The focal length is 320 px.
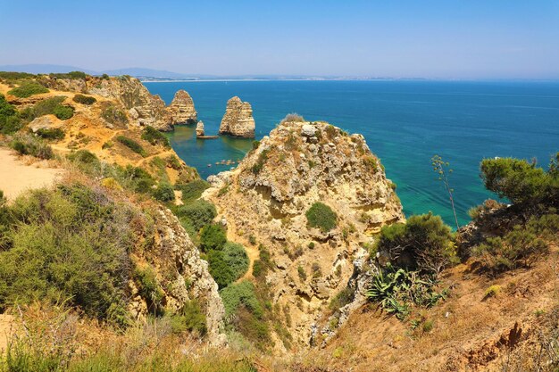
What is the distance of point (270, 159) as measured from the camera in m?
23.5

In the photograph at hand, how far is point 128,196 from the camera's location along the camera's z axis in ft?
36.3

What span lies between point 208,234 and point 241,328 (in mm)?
6947

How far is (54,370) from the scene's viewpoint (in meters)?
4.71

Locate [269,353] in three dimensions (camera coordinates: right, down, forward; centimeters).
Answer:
(-51, 836, 1573)

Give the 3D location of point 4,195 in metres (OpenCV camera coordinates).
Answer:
(-8.10, 0.29, 9.32)

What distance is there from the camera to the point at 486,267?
1136cm

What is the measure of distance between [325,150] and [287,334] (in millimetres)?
13713

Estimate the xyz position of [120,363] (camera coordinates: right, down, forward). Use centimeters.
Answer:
(-275, 306, 545)

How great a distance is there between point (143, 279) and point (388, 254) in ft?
32.4

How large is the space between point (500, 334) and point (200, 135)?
73.6 meters

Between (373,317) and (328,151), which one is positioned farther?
(328,151)

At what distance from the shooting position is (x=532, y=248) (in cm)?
1069

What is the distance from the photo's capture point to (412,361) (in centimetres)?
854

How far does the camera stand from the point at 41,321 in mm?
5609

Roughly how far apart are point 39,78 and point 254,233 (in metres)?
39.8

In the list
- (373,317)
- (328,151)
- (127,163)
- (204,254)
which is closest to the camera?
(373,317)

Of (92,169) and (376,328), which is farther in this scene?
(92,169)

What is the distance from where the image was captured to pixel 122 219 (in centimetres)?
914

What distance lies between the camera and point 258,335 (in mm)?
16484

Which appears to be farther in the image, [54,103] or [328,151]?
[54,103]

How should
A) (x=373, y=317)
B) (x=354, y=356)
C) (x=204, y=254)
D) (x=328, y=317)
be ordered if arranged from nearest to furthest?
(x=354, y=356) → (x=373, y=317) → (x=328, y=317) → (x=204, y=254)

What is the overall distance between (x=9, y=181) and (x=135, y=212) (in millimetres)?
4614
